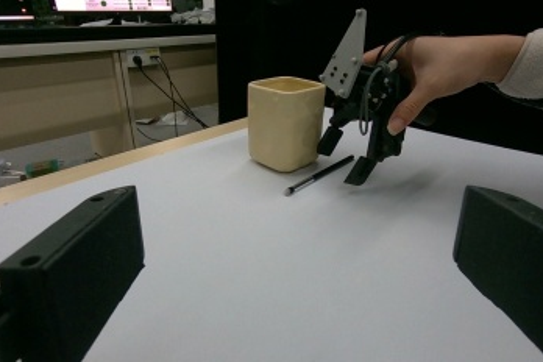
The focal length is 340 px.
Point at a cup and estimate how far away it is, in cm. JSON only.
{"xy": [286, 99], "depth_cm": 41.7}
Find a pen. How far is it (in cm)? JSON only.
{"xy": [323, 172], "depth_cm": 46.5}
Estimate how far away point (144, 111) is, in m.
1.626
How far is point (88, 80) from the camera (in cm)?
141.9
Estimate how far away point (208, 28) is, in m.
1.446
